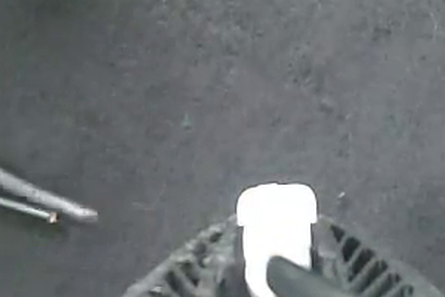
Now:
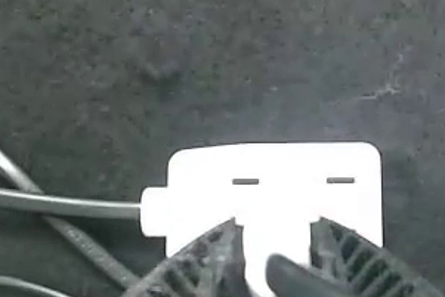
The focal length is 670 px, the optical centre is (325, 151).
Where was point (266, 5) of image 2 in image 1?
out of view
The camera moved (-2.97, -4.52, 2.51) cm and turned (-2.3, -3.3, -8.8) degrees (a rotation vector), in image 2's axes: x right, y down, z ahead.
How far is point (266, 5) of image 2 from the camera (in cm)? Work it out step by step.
Match in image 1: out of view, so can't triangulate
Depth by eye ≈ 17.7 cm
